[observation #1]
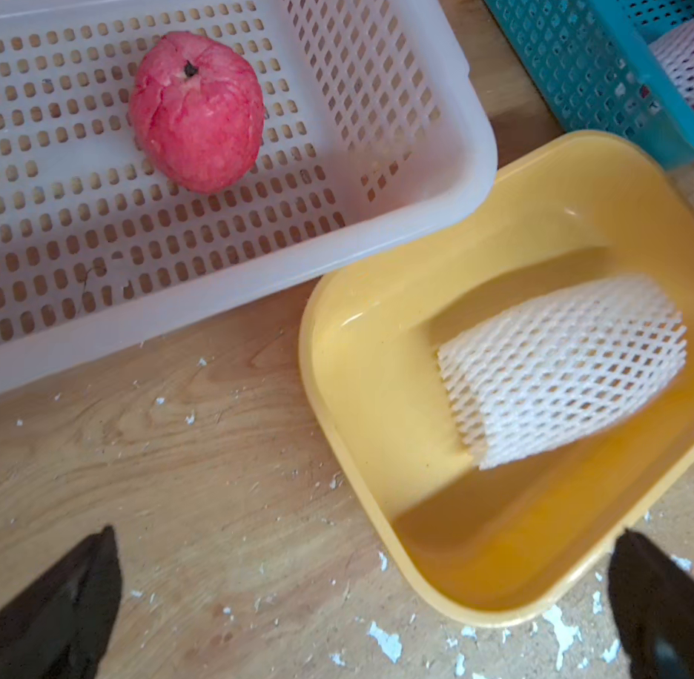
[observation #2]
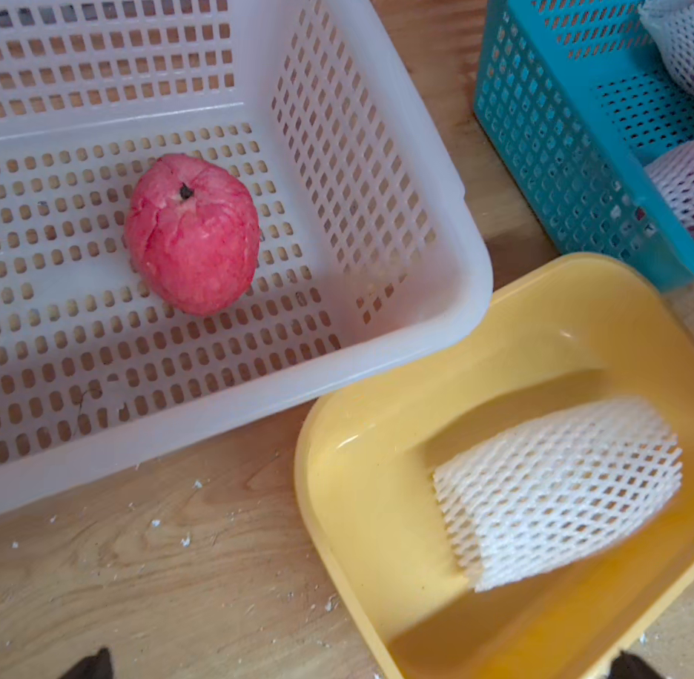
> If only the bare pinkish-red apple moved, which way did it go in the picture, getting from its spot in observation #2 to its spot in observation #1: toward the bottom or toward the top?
Toward the top.
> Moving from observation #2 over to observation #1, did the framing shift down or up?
Down.
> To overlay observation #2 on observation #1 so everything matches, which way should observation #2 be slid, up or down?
Up.
